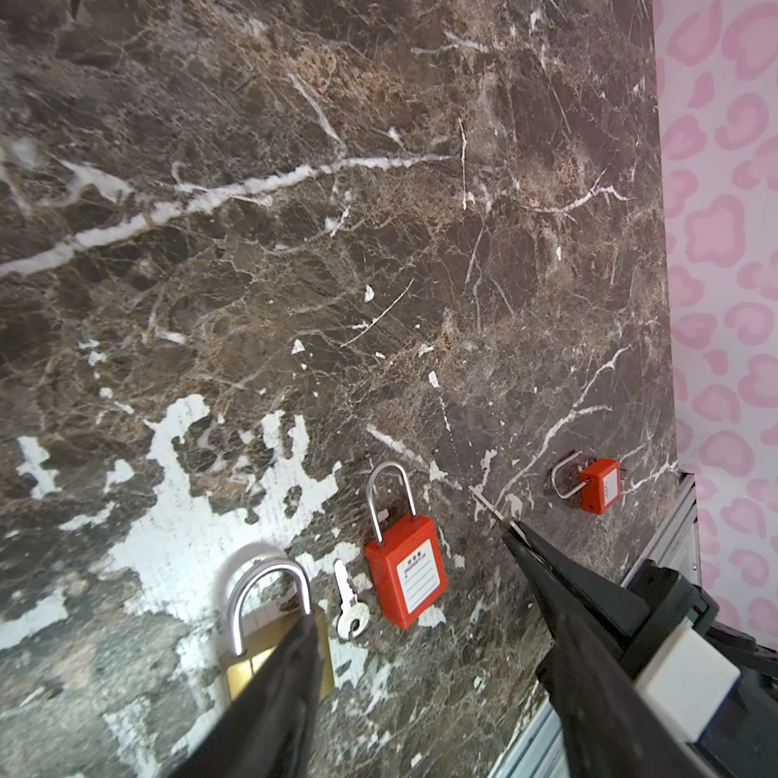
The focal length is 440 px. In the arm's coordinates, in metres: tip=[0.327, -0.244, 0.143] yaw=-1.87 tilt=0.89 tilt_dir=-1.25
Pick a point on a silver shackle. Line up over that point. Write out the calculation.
Silver shackle: pixel (389, 464)
Going straight down, the gripper lands at: (206, 516)
Offset right in the picture ≈ 0.092 m
Offset up in the picture ≈ 0.012 m
Picture right, in the arm's axes = (cos(yaw), sin(yaw)) = (cos(-1.87), sin(-1.87)) = (-0.295, -0.956)
Picture up, in the arm's axes = (-sin(yaw), cos(yaw)) = (0.956, -0.295)
Move = offset right · picture right + offset up · picture up = 0.092 · (-0.295, -0.956) + 0.012 · (0.956, -0.295) = (-0.016, -0.091) m
New position = tip + move = (0.327, -0.244) + (-0.016, -0.091) = (0.311, -0.335) m
Distance to move = √((-0.016)² + (-0.091)²) = 0.092 m
Lined up already (within 0.02 m)? 0.092 ≥ 0.02, so no
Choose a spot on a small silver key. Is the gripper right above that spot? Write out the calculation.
Small silver key: pixel (354, 619)
Going straight down, the gripper lands at: (206, 516)
Offset right in the picture ≈ 0.077 m
Offset up in the picture ≈ -0.068 m
Picture right, in the arm's axes = (cos(yaw), sin(yaw)) = (cos(-1.87), sin(-1.87)) = (-0.295, -0.956)
Picture up, in the arm's axes = (-sin(yaw), cos(yaw)) = (0.956, -0.295)
Move = offset right · picture right + offset up · picture up = 0.077 · (-0.295, -0.956) + (-0.068) · (0.956, -0.295) = (-0.088, -0.054) m
New position = tip + move = (0.327, -0.244) + (-0.088, -0.054) = (0.239, -0.298) m
Distance to move = √((-0.088)² + (-0.054)²) = 0.103 m
Lined up (within 0.02 m)? 0.103 ≥ 0.02, so no
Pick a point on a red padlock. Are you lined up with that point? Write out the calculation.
Red padlock: pixel (601, 475)
Going straight down, the gripper lands at: (206, 516)
Offset right in the picture ≈ 0.346 m
Offset up in the picture ≈ -0.026 m (measured parallel to the ground, though from here the point appears above the landing spot)
Picture right, in the arm's axes = (cos(yaw), sin(yaw)) = (cos(-1.87), sin(-1.87)) = (-0.295, -0.956)
Picture up, in the arm's axes = (-sin(yaw), cos(yaw)) = (0.956, -0.295)
Move = offset right · picture right + offset up · picture up = 0.346 · (-0.295, -0.956) + (-0.026) · (0.956, -0.295) = (-0.127, -0.323) m
New position = tip + move = (0.327, -0.244) + (-0.127, -0.323) = (0.200, -0.567) m
Distance to move = √((-0.127)² + (-0.323)²) = 0.347 m
Lined up (within 0.02 m)? 0.347 ≥ 0.02, so no
